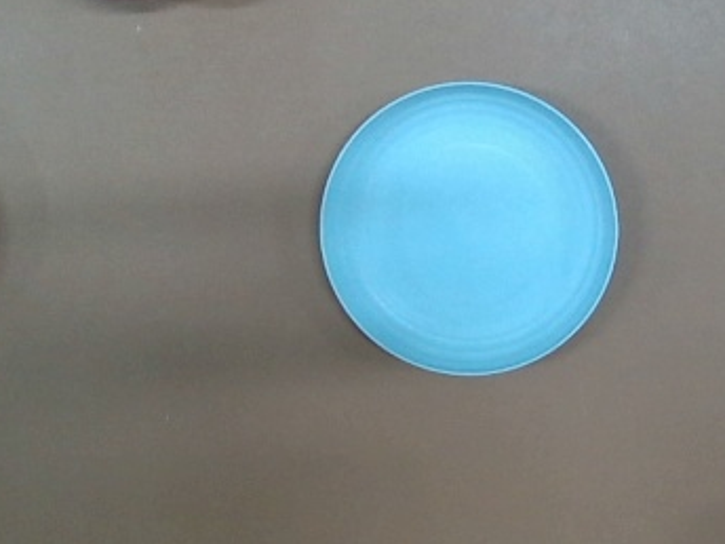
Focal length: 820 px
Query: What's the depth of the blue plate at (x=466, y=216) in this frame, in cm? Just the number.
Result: 56.5
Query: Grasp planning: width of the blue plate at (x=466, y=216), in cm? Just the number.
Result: 20.3
